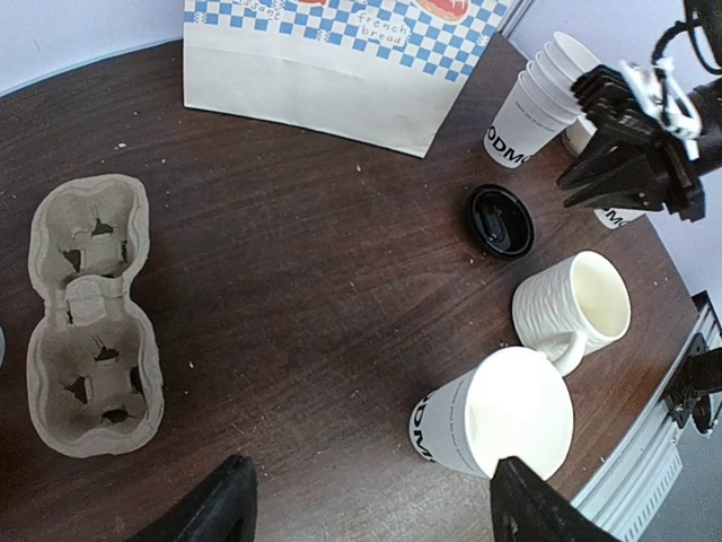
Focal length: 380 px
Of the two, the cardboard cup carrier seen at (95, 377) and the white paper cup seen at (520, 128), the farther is the white paper cup.
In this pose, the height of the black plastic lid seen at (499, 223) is 2.4 centimeters.
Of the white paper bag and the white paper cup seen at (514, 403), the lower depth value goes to the white paper cup.
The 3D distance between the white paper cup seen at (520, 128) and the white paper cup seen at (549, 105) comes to 5.1 centimeters.
